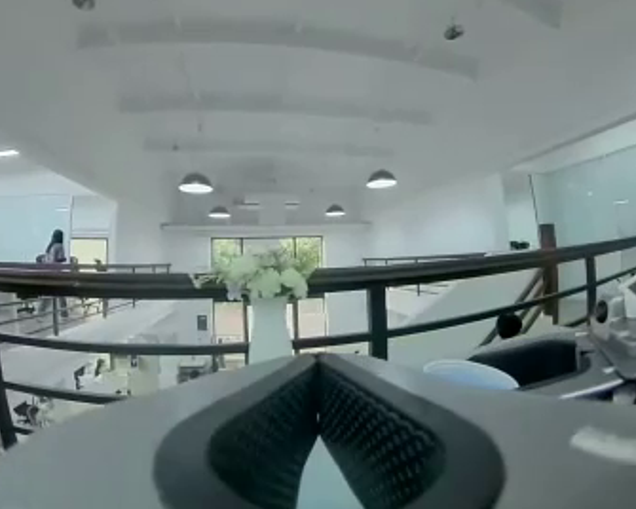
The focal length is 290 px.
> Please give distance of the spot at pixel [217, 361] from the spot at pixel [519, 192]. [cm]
763.1 centimetres
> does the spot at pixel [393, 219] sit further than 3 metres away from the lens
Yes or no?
yes
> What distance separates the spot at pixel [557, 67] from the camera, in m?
2.745 metres
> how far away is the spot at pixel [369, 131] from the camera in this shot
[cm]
505.8 centimetres
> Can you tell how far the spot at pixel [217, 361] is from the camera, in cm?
686.8 centimetres
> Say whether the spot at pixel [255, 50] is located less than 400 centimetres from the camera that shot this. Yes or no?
yes
